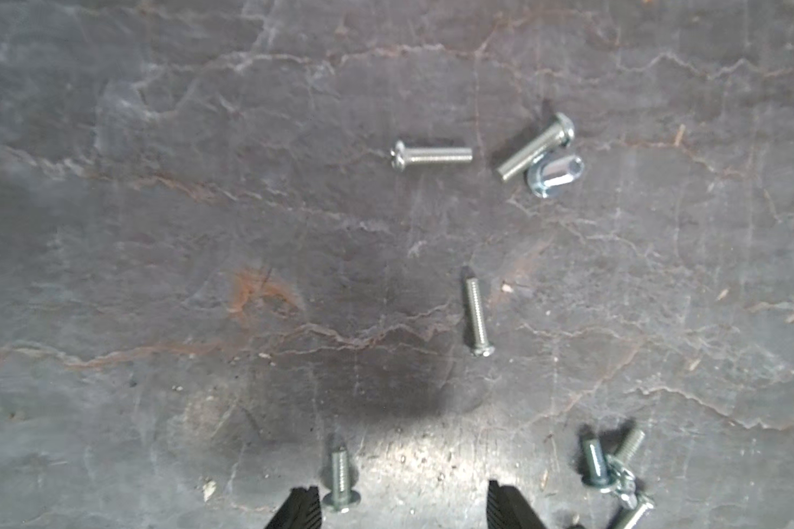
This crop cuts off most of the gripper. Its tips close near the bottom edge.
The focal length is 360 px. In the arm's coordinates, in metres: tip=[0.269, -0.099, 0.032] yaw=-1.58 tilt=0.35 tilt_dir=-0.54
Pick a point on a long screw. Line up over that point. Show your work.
Long screw: at (481, 345)
Where the gripper would land: (385, 462)
Gap right in the picture ≈ 0.030 m
Gap up in the picture ≈ 0.035 m
Picture right, in the arm's axes = (cos(yaw), sin(yaw)) = (cos(-1.58), sin(-1.58)) = (-0.009, -1.000)
Picture up, in the arm's axes = (-sin(yaw), cos(yaw)) = (1.000, -0.009)
Move = gap right × picture right + gap up × picture up = 0.030 × (-0.009, -1.000) + 0.035 × (1.000, -0.009) = (0.035, -0.030) m
Target = tip + move = (0.269, -0.099) + (0.035, -0.030) = (0.304, -0.129) m
Distance to move = √(0.035² + (-0.030)²) = 0.046 m
Lined up before moving (within 0.02 m)? 0.046 ≥ 0.02, so no
